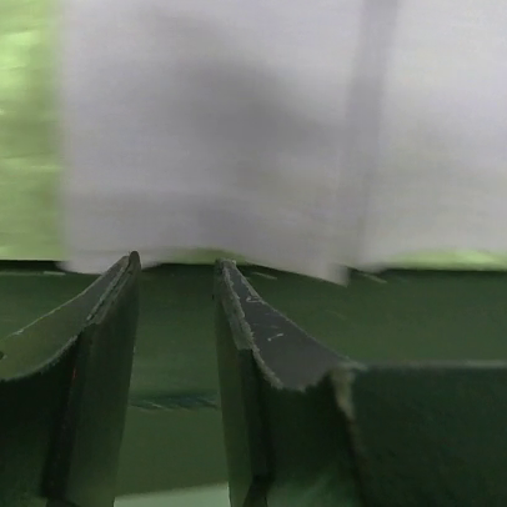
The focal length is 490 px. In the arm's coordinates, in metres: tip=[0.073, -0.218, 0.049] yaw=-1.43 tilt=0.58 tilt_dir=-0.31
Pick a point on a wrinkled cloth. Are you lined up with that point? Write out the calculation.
Wrinkled cloth: at (310, 91)
Where the gripper would land: (151, 219)
Error right in the image ~ 0.060 m
Error up in the image ~ 0.046 m
Image right, in the arm's axes = (cos(yaw), sin(yaw)) = (cos(-1.43), sin(-1.43)) = (0.140, -0.990)
Image up, in the arm's axes = (-sin(yaw), cos(yaw)) = (0.990, 0.140)
Move = error right * image right + error up * image up = 0.060 * (0.140, -0.990) + 0.046 * (0.990, 0.140) = (0.054, -0.053) m
New position = tip + move = (0.073, -0.218) + (0.054, -0.053) = (0.127, -0.271) m
Length of the move = sqrt(0.054**2 + (-0.053)**2) = 0.076 m
Lined up (within 0.02 m)? 0.076 >= 0.02, so no
